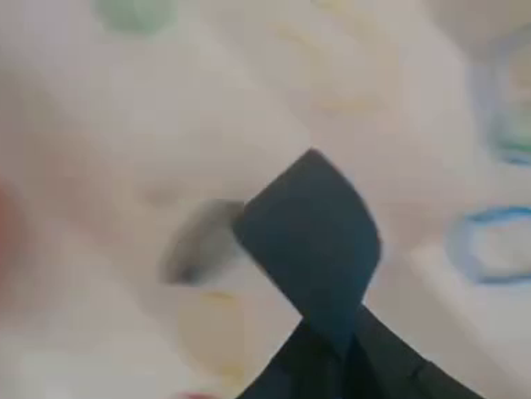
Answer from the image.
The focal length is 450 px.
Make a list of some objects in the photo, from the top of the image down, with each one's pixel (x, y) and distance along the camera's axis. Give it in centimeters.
- yellow rubber band: [355, 22]; 24.1 cm
- yellow rubber band: [232, 372]; 27.4 cm

